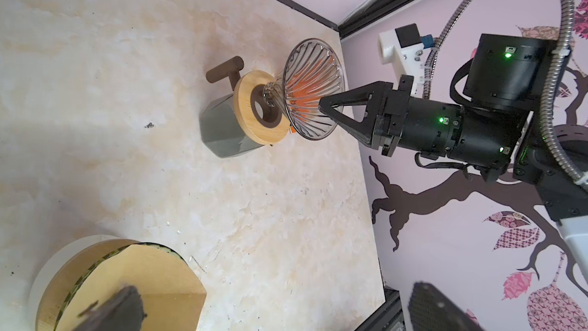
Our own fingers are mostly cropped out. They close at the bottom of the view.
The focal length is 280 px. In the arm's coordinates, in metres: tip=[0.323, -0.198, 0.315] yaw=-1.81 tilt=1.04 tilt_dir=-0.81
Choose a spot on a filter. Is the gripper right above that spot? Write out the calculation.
Filter: pixel (147, 282)
Spot straight below the gripper: (78, 268)
Gap right in the picture ≈ 0.028 m
Gap up in the picture ≈ -0.006 m
Picture right, in the arm's axes = (cos(yaw), sin(yaw)) = (cos(-1.81), sin(-1.81)) = (-0.237, -0.972)
Picture up, in the arm's axes = (-sin(yaw), cos(yaw)) = (0.972, -0.237)
Move = gap right × picture right + gap up × picture up = 0.028 × (-0.237, -0.972) + (-0.006) × (0.972, -0.237) = (-0.012, -0.026) m
Target = tip + move = (0.323, -0.198) + (-0.012, -0.026) = (0.311, -0.224) m
Length of the move = √((-0.012)² + (-0.026)²) = 0.029 m
Lined up (within 0.02 m)? 0.029 ≥ 0.02, so no
